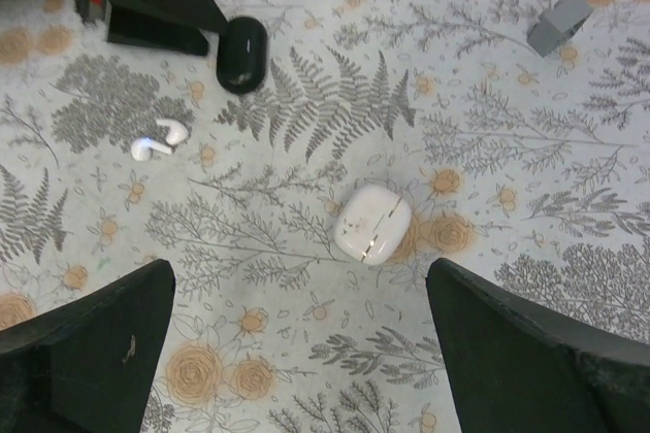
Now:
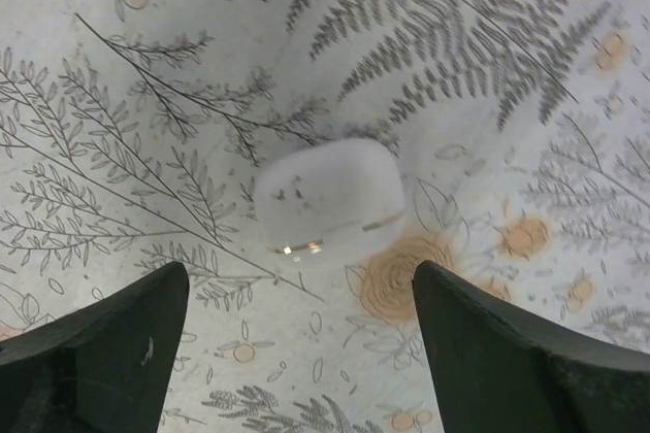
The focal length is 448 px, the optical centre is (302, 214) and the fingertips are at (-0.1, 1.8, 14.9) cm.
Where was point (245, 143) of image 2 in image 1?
[273, 198]
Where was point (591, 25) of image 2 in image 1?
[406, 80]
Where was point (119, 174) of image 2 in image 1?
[222, 236]
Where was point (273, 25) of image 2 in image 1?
[265, 147]
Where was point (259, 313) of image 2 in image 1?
[317, 284]
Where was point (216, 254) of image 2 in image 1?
[280, 257]
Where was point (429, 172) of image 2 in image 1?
[369, 173]
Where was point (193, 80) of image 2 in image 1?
[240, 182]
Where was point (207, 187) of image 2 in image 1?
[263, 225]
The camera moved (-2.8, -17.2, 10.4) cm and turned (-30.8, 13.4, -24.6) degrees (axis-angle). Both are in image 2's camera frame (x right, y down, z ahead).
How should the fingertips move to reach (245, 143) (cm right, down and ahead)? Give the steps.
Same point in image 1: (273, 198)
Lens distortion: small
Corrected for the turn = (273, 198) rotated by (30.8, -13.4, 24.6) degrees = (221, -116)
Shift in y = -116 - 143 = -259 px
Pixels from centre = -116 - 214 = -330 px
Depth = (focal length · move down - pixels from centre · move ahead) / shift = (448 · (-17.2) - (-330) · 10.4) / (-259) = (-7705.6 - (-3432)) / (-259) = -4273.6 / (-259) = 16.5 cm
Right of the camera = (x - centre x) · depth / focal length = (245 - 302) · 16.5 / 448 = -2.1 cm
Down from the camera = (y - centre y) · depth / focal length = (143 - 214) · 16.5 / 448 = -2.6 cm
From the fingertips = (right, down, depth) - fingertips = (-2.1, -2.6, 16.5) - (-0.1, 1.8, 14.9) = (-2.0, -4.4, 1.6) cm
Between the fingers? no
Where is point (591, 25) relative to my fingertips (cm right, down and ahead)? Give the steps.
Same point in image 1: (406, 80)
Lens distortion: small
Corrected for the turn = (406, 80) rotated by (30.8, -13.4, 24.6) degrees = (439, -185)
Shift in y = -185 - 25 = -210 px
Pixels from centre = -185 - 214 = -399 px
Depth = (focal length · move down - pixels from centre · move ahead) / shift = (448 · (-17.2) - (-399) · 10.4) / (-210) = (-7705.6 - (-4149.6)) / (-210) = -3556 / (-210) = 16.9 cm
Right of the camera ≈ 11.0 cm
Down from the camera ≈ -7.3 cm
From the fingertips = (right, down, depth) - fingertips = (11.0, -7.3, 16.9) - (-0.1, 1.8, 14.9) = (11.1, -9.1, 2.0) cm
Between the fingers? no
